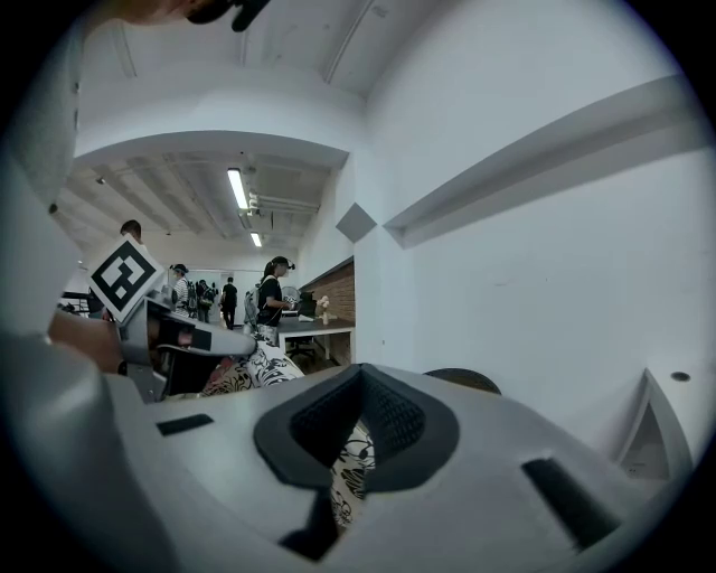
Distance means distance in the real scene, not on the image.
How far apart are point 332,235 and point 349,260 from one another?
64.1cm

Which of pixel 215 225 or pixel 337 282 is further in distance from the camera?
pixel 215 225

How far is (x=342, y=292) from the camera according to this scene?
7.127 feet

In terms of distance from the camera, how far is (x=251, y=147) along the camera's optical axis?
0.93 metres

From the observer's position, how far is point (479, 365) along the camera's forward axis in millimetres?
597

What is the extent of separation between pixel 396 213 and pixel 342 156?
2.435 feet

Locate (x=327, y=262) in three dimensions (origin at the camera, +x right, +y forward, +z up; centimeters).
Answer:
(-46.8, 236.0, 27.5)

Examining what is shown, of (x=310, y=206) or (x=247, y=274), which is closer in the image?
(x=310, y=206)

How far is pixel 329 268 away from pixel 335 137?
153.0cm

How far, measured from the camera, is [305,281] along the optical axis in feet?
13.44

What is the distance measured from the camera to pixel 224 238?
4.88m

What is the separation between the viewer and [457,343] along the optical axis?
71.3cm

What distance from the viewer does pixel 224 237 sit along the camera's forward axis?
4.82 meters

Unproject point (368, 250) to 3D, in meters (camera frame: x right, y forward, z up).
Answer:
(0.059, 1.161, 0.221)

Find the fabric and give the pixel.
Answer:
(344,471)

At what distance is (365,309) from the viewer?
1177 mm

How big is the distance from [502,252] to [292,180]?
320.2 centimetres

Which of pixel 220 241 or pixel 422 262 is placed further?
pixel 220 241
